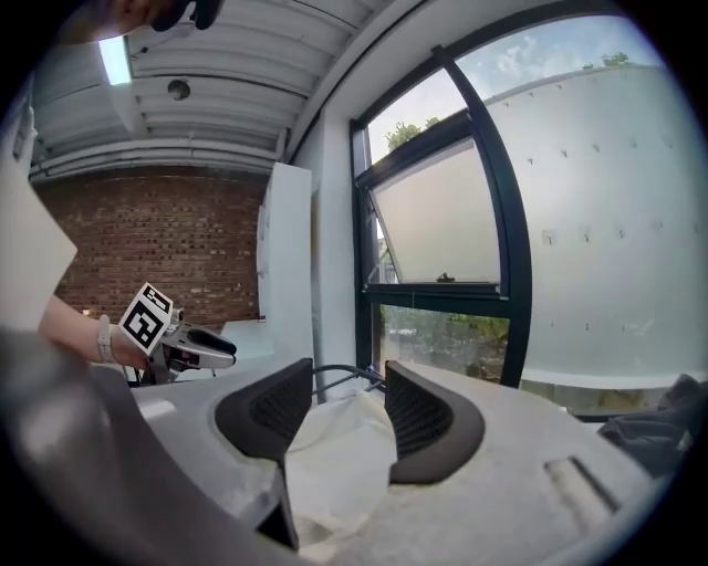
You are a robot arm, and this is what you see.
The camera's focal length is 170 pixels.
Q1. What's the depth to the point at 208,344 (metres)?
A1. about 0.263 m

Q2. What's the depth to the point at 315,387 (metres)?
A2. about 1.014 m

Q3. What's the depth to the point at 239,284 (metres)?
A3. about 1.668 m

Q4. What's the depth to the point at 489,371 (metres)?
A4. about 0.577 m

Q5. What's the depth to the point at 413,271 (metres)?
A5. about 1.150 m

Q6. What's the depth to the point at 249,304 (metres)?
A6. about 1.729 m

